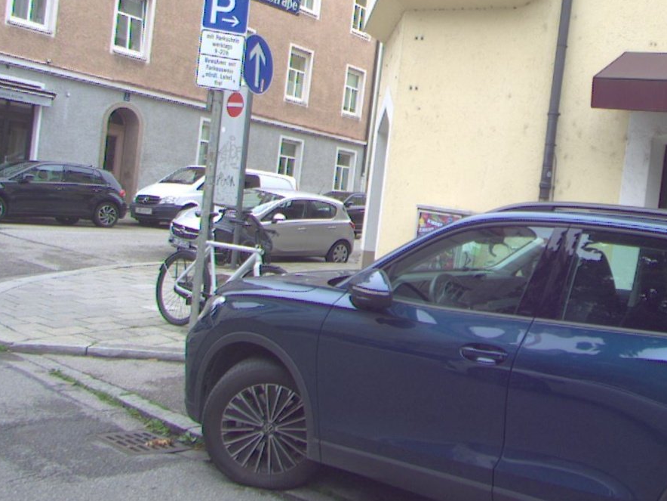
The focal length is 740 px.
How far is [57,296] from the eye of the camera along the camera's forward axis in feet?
31.3

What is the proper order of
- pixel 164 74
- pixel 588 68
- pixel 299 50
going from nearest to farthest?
1. pixel 588 68
2. pixel 164 74
3. pixel 299 50

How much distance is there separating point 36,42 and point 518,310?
22.4m

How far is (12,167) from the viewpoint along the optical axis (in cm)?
1929

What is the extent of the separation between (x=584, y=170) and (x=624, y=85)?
4.33ft

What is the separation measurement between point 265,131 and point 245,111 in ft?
55.5

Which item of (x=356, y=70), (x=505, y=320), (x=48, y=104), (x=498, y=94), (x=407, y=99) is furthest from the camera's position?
(x=356, y=70)

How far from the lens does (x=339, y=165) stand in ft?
109

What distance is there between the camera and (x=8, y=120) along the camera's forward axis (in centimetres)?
2288

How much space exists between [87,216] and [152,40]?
859 cm

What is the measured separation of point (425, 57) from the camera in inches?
383

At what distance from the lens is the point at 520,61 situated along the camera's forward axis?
28.9ft

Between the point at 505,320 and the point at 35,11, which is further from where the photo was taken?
the point at 35,11

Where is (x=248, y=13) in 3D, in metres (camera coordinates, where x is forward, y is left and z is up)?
(7.38, 0.77, 2.17)

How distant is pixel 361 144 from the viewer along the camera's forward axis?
33.7 meters

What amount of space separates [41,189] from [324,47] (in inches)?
624

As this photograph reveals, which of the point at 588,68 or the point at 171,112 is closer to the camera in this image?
the point at 588,68

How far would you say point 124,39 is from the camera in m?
25.4

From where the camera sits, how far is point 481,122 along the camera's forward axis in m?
9.18

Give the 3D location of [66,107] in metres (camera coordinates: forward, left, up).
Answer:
(23.82, 7.54, 4.04)

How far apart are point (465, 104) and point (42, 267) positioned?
6.59 meters

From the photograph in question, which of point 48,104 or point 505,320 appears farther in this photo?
point 48,104

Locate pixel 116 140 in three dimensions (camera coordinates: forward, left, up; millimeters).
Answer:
(25847, 6717, 3412)
